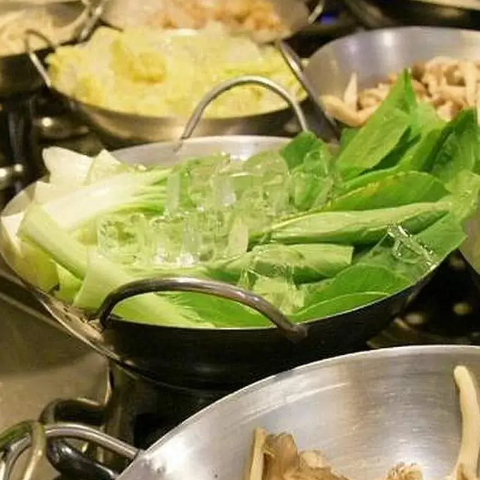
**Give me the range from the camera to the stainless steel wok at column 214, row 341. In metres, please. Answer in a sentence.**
From the viewpoint of this photo, the stainless steel wok at column 214, row 341 is 0.864 m away.

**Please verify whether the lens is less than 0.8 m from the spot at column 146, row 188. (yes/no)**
no

